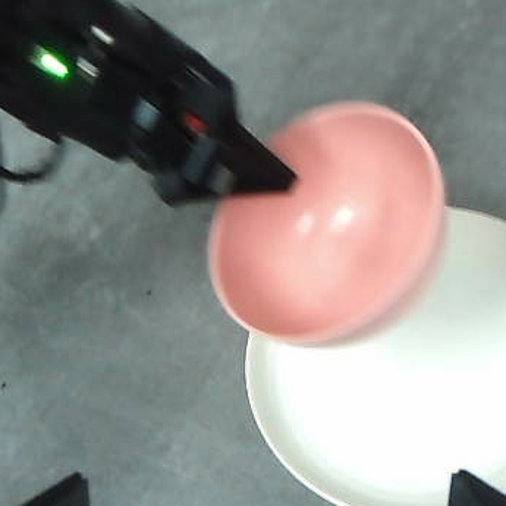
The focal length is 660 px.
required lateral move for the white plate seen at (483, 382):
right
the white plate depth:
0.387 m
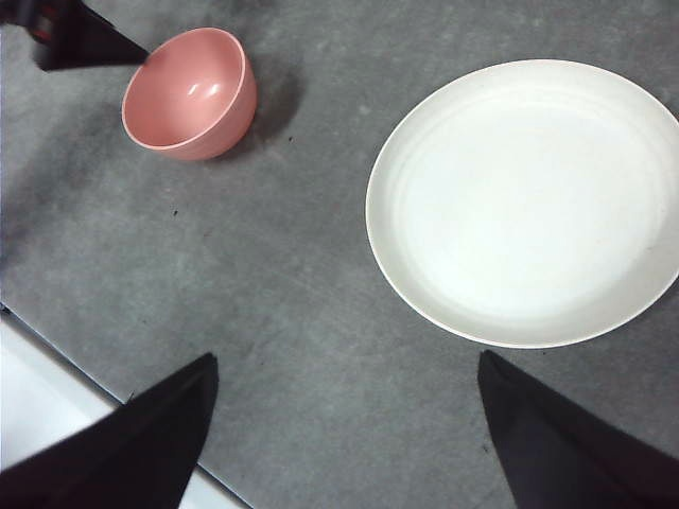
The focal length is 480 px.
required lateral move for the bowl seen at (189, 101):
left
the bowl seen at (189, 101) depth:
0.449 m
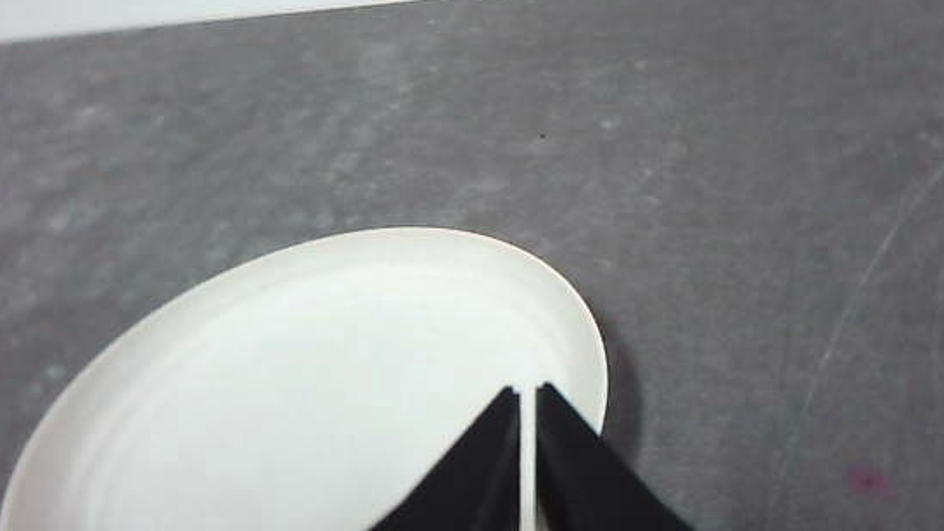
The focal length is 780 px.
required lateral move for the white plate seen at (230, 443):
left
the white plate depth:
0.289 m
